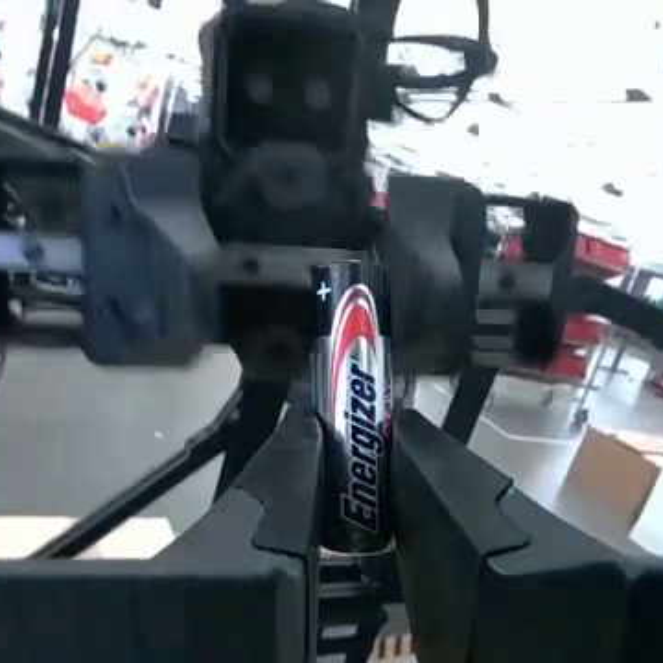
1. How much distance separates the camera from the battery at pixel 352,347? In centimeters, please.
That's 9.7 centimeters.
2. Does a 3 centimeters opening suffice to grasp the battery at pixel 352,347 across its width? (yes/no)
Yes.
